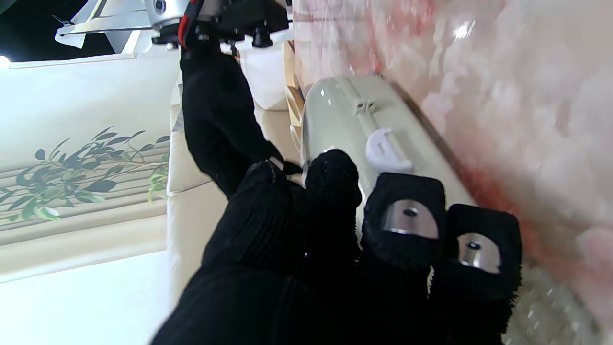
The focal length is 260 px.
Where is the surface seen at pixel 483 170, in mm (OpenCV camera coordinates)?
(129, -5, 193)

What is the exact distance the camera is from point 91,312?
455 mm

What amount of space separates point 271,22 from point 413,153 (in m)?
0.15

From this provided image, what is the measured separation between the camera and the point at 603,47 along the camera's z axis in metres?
0.12

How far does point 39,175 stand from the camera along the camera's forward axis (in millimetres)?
656

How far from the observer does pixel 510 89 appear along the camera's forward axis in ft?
0.54

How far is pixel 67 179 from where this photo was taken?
65.1 centimetres

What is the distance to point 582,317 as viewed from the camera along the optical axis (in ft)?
0.45

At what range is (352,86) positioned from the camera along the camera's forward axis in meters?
0.24

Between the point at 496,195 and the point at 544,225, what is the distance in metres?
0.04

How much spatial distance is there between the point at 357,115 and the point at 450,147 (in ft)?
0.28

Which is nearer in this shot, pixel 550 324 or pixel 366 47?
pixel 550 324

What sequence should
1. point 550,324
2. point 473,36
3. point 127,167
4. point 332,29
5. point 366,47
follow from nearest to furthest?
point 550,324 → point 473,36 → point 366,47 → point 332,29 → point 127,167

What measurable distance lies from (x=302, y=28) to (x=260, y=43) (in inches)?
20.09

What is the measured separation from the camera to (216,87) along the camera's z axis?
19.9 centimetres

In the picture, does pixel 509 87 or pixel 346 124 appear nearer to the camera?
pixel 509 87

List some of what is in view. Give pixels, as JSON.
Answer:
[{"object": "white latch", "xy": [385, 153]}]

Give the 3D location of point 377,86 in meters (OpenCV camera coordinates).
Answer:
(0.066, -0.088, 0.253)
